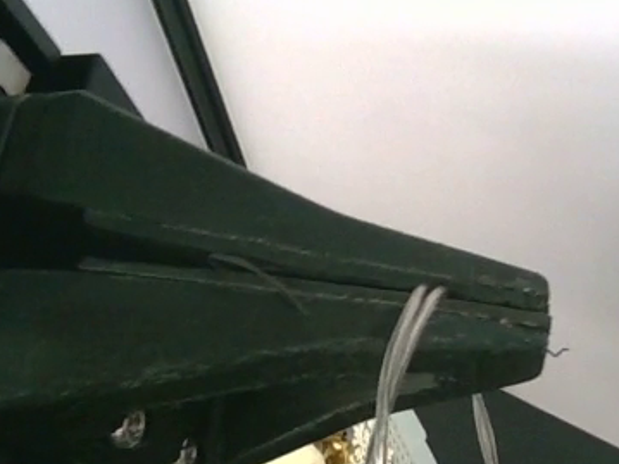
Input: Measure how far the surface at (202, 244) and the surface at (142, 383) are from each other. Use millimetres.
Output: 21
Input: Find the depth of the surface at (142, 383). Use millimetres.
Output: 83
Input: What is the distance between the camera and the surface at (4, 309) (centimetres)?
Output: 8.5
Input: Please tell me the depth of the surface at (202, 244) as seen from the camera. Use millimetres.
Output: 94
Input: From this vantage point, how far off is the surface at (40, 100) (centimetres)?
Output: 10.2
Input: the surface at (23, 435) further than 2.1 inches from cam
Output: yep
